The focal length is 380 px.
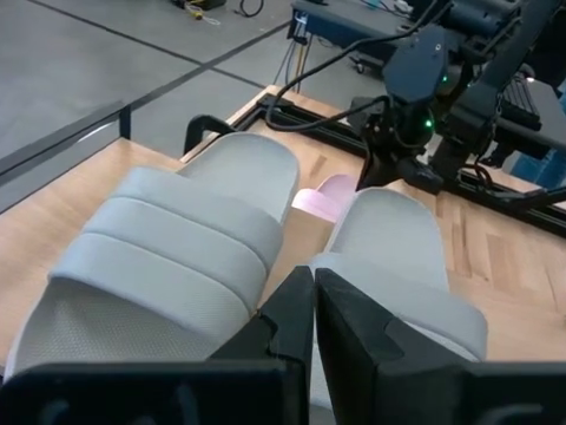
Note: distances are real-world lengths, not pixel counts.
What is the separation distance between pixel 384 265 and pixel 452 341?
0.08 metres

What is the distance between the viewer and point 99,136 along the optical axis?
323 mm

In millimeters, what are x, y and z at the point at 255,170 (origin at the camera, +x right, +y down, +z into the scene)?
(-22, -33, 302)

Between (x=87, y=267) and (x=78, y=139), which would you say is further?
(x=78, y=139)

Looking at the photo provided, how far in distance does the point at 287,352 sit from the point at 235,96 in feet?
7.79

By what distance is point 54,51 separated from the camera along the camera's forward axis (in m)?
2.26

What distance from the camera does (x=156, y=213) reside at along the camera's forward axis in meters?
0.20

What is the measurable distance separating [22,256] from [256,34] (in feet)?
11.00

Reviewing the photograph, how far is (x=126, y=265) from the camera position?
17.7 cm

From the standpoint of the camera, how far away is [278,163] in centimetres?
31.3

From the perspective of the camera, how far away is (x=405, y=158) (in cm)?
47.1

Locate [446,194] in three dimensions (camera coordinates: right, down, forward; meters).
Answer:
(0.303, -0.034, 0.709)

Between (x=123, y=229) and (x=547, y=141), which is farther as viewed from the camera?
(x=547, y=141)

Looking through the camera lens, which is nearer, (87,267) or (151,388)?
(151,388)

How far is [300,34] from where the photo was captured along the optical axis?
1.06m

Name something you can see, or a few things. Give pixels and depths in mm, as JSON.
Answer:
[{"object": "grey slides", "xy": [171, 255], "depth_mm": 183}]

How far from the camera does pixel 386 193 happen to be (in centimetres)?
30.1

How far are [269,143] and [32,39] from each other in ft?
8.88
